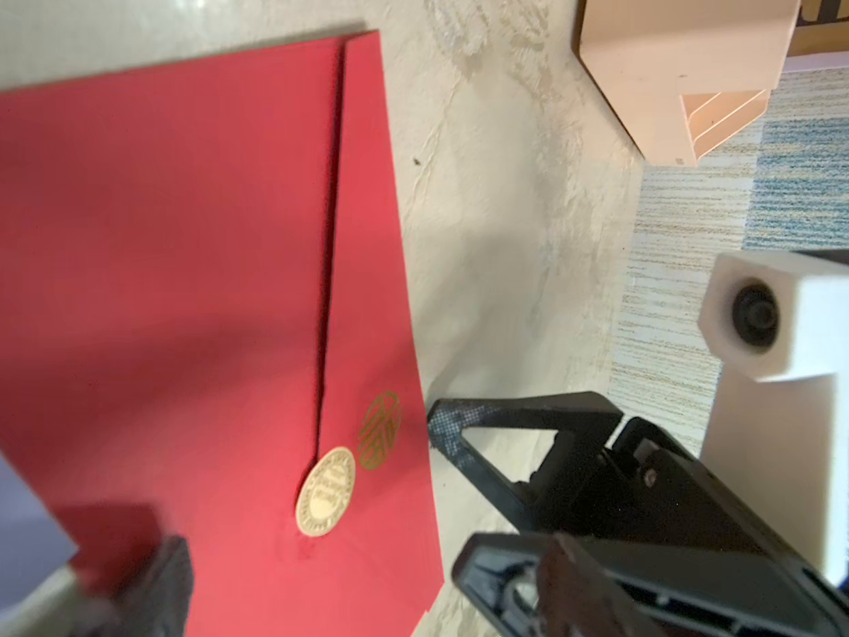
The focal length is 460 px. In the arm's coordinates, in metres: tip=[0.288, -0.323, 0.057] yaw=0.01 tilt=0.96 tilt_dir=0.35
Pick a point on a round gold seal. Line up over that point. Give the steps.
Round gold seal: pixel (325, 502)
Going straight down, the gripper lands at: (259, 494)
Offset right in the picture: about 0.024 m
Offset up in the picture: about -0.014 m
Picture right, in the arm's axes = (cos(yaw), sin(yaw)) = (cos(0.01), sin(0.01)) = (1.000, 0.010)
Picture up, in the arm's axes = (-sin(yaw), cos(yaw)) = (-0.010, 1.000)
Move = offset right * picture right + offset up * picture up = 0.024 * (1.000, 0.010) + (-0.014) * (-0.010, 1.000) = (0.024, -0.014) m
Goal = tip + move = (0.288, -0.323) + (0.024, -0.014) = (0.312, -0.337) m
Length of the move = sqrt(0.024^2 + (-0.014)^2) = 0.028 m
Already lined up (within 0.02 m)? 0.028 >= 0.02, so no
